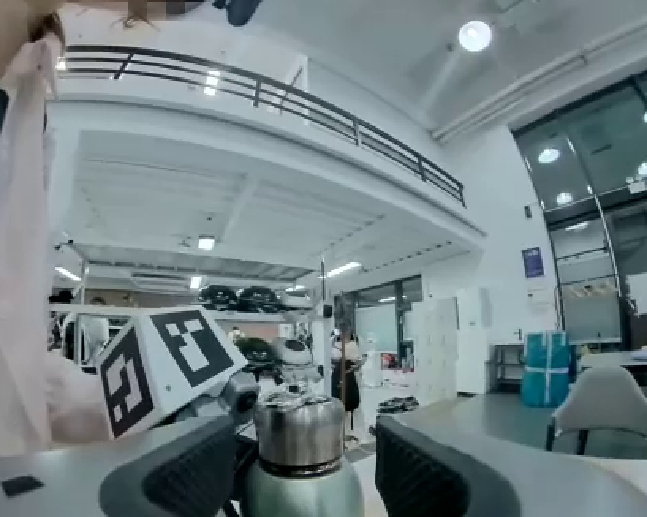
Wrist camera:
Prompt: What's the straight distance from the spot at pixel (478, 356) over to the spot at pixel (480, 272) in metres?
Response: 1.46

Prompt: ok so the spot at pixel (266, 111) and the spot at pixel (117, 218), which one is further away from the camera in this shot
Response: spot at pixel (117, 218)

Prompt: Looking at this photo, is the spot at pixel (480, 272) or the spot at pixel (239, 117) farther from where the picture was taken?
Response: spot at pixel (480, 272)

Prompt: From where this photo was taken, how far away is the spot at pixel (233, 310) in metres?
Response: 1.54

Prompt: Checking: how far is the spot at pixel (344, 209) from my camera right now in metres?
Response: 3.28

Prompt: Along the viewing direction, how far away is the spot at pixel (478, 356) in metres?
Response: 3.15

